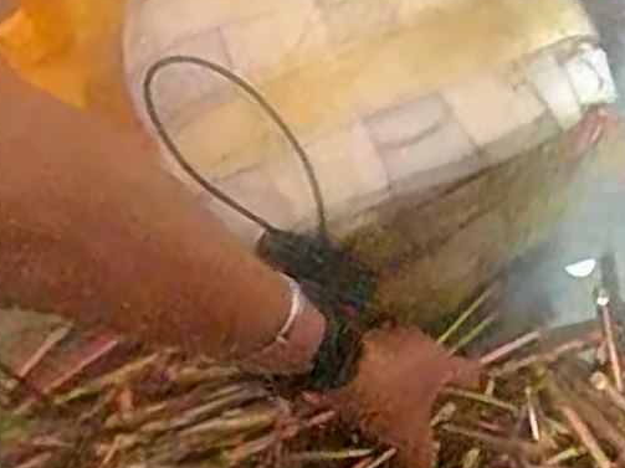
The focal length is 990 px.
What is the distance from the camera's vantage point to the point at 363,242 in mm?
634

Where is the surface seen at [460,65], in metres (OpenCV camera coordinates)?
(0.092, -0.106, 0.617)

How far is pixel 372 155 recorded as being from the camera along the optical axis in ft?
1.977

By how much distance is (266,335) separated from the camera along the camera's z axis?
0.535m

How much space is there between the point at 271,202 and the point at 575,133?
205 mm

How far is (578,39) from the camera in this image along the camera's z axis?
60.0 cm

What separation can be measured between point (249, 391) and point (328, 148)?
163mm

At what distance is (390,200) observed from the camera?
2.032ft

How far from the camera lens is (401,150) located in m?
0.598

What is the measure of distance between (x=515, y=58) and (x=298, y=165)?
14.9 centimetres

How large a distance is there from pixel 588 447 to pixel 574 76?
0.245 metres

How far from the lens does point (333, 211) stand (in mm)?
616

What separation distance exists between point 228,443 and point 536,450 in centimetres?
19.9

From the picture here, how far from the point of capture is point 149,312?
1.830 ft

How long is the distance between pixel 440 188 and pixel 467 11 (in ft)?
0.377

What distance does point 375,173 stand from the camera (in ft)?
1.988

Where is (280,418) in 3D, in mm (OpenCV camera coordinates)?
(-19, 116, 636)

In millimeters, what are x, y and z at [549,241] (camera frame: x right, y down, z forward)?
(181, 5, 743)
